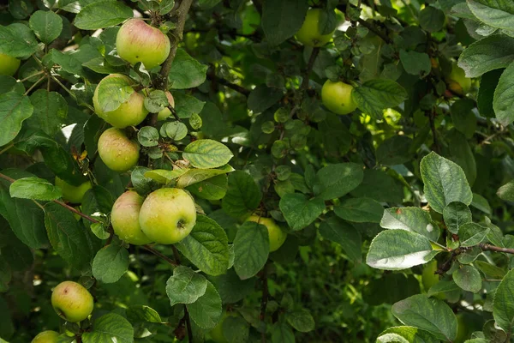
A ruler laid along the green leaf at pixel 398,250 would read about 7.4 cm.
A grasp on the apple at pixel 168,215 requires a jaw opening of about 6.0 cm.
Edge to edge, the green leaf at pixel 398,250 spans 4.2 cm.
The range from the camera to the apple at pixel 168,215 is 101.3 cm.
The green leaf at pixel 398,250 lies at roughly 107.8 cm from the camera.
